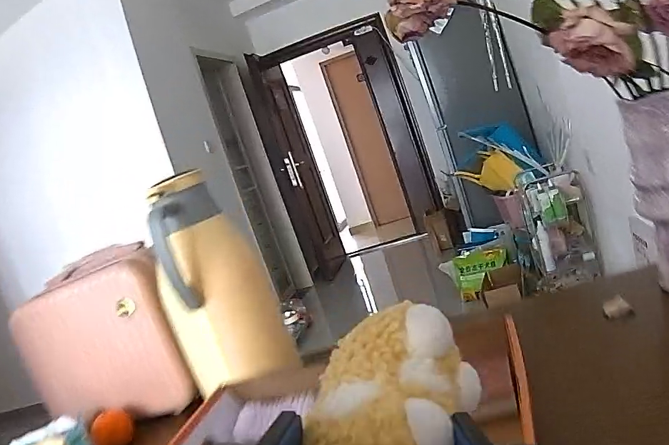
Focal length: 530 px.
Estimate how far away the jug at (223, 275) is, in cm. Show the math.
Real size ≈ 13.4 cm
Endpoints: (162, 301), (261, 260)
Size in the image = sqrt((261 - 162)^2 + (301 - 260)^2) = 107 px
Distance from the camera = focal length * real size / size in the image = 530 * 13.4 / 107 = 66.4 cm
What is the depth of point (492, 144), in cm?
251.7
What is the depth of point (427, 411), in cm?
13.4
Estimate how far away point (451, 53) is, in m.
2.85
